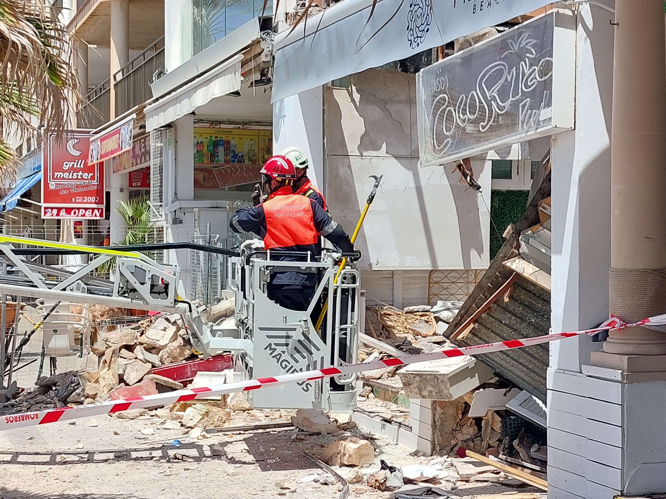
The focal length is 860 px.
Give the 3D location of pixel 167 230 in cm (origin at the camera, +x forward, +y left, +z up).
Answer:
(1557, 301, 35)

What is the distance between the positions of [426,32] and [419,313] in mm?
6142

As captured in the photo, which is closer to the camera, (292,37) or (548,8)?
(548,8)

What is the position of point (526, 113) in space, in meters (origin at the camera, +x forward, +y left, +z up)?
(5.47, -1.21, 0.85)

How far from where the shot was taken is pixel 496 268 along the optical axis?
6199 mm

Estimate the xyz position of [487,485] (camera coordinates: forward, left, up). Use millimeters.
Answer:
(6110, -1087, -1664)

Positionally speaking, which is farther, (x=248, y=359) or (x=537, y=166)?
(x=537, y=166)

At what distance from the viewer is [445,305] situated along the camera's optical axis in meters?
11.6

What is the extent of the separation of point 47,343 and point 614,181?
26.5ft

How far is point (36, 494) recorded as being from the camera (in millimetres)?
6184

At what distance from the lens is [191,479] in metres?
6.65

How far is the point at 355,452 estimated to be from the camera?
6744 mm

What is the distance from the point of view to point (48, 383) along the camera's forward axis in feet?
32.9

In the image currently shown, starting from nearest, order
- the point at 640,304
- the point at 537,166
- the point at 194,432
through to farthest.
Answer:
the point at 640,304
the point at 194,432
the point at 537,166

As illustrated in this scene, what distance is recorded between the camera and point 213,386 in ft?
25.8

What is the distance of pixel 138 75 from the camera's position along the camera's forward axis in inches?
735

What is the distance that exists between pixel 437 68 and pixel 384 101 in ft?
13.8

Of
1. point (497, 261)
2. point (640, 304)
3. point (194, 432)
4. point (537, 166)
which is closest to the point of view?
point (640, 304)

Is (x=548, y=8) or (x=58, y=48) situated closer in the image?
(x=58, y=48)

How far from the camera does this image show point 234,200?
15.5 metres

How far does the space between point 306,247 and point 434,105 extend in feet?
4.94

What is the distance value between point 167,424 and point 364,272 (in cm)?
370

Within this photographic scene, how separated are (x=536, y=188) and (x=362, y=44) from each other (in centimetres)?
170
